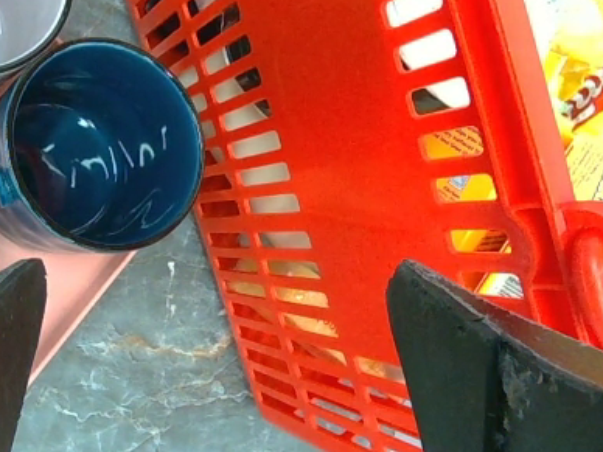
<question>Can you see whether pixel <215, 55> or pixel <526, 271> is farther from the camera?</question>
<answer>pixel <215, 55></answer>
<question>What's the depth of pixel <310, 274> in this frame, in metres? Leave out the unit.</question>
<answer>0.300</answer>
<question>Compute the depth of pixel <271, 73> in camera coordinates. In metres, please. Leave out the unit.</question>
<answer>0.262</answer>
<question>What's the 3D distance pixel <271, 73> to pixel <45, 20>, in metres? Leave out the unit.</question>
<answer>0.097</answer>
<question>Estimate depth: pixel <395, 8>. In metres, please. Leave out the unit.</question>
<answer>0.208</answer>
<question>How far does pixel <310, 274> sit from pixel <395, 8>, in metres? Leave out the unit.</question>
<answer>0.137</answer>
